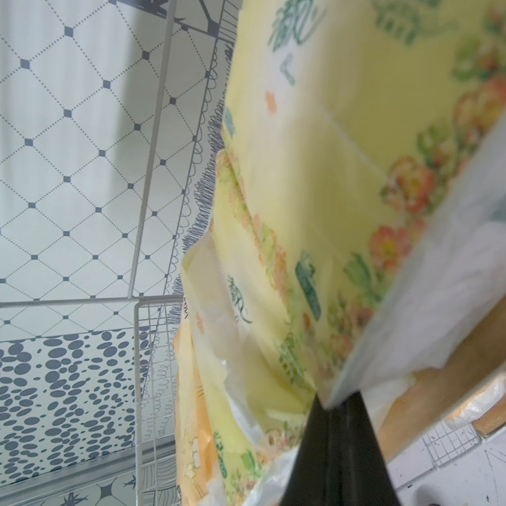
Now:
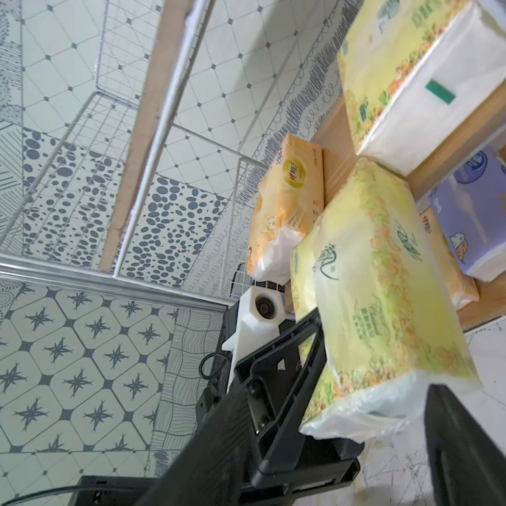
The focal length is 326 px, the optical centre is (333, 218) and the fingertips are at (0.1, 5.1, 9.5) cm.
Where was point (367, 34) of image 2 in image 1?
[261, 88]
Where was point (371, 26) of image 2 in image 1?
[265, 71]
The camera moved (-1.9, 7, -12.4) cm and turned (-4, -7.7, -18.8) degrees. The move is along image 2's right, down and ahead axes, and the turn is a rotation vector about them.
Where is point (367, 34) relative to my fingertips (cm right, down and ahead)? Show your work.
Match in image 1: (261, 88)
Lens distortion: small, but non-square pixels can throw off triangulation
Estimated depth ≈ 22.2 cm
Right of the camera ≈ 2.3 cm
Down from the camera ≈ -11.7 cm
Offset = (right, down, depth) − fingertips = (2.3, -11.7, 22.2) − (0.1, 5.1, 9.5) = (2.2, -16.8, 12.7) cm
Would the fingertips close on that exact spot? no
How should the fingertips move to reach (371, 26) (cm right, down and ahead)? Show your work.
Match in image 1: (265, 71)
Lens distortion: small, but non-square pixels can throw off triangulation
Estimated depth ≈ 21.8 cm
Right of the camera ≈ 2.5 cm
Down from the camera ≈ -12.0 cm
Offset = (right, down, depth) − fingertips = (2.5, -12.0, 21.8) − (0.1, 5.1, 9.5) = (2.4, -17.1, 12.3) cm
Would the fingertips close on that exact spot? no
